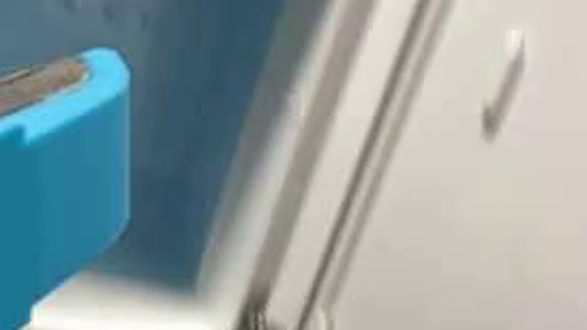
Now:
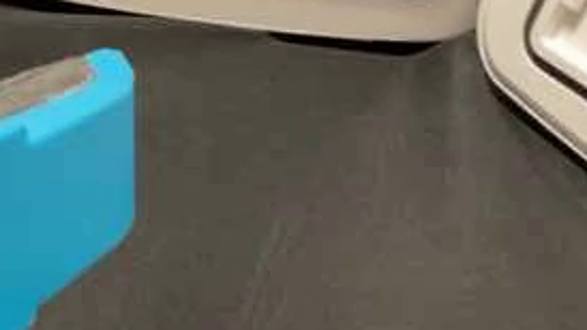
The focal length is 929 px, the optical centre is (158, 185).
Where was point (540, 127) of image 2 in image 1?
out of view
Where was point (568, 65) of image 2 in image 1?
out of view
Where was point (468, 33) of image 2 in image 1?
out of view
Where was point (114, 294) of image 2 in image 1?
out of view
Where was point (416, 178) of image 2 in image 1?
out of view
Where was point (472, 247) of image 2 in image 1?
out of view
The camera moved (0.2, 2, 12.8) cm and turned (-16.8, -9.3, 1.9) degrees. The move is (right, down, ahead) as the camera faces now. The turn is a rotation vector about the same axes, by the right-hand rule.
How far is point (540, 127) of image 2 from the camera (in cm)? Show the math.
Match in image 1: out of view, so can't triangulate
Depth by eye ≈ 39.9 cm
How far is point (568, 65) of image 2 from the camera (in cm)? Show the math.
Match in image 1: out of view, so can't triangulate
Depth by eye ≈ 37.9 cm
